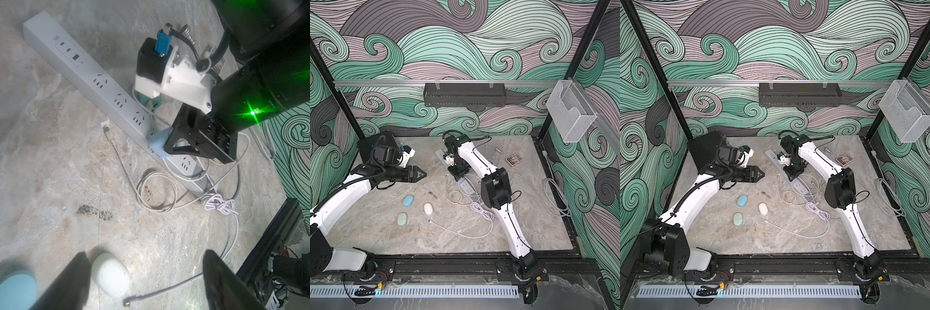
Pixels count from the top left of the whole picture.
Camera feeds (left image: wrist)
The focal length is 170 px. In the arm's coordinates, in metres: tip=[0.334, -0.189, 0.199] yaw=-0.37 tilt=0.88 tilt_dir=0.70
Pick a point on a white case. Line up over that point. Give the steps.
White case: at (111, 274)
Where the gripper would land: (79, 226)
Error right in the picture ≈ 0.044 m
Error up in the picture ≈ -0.059 m
Picture right, in the arm's axes = (cos(yaw), sin(yaw)) = (cos(-0.37), sin(-0.37)) = (0.932, -0.362)
Picture up, in the arm's axes = (-sin(yaw), cos(yaw)) = (0.362, 0.932)
Move = error right × picture right + error up × picture up = 0.044 × (0.932, -0.362) + (-0.059) × (0.362, 0.932) = (0.020, -0.071) m
Target = tip + move = (0.334, -0.189) + (0.020, -0.071) = (0.354, -0.260) m
Distance to move = √(0.020² + (-0.071)²) = 0.074 m
Lined up to begin with (within 0.02 m)? 0.074 ≥ 0.02, so no
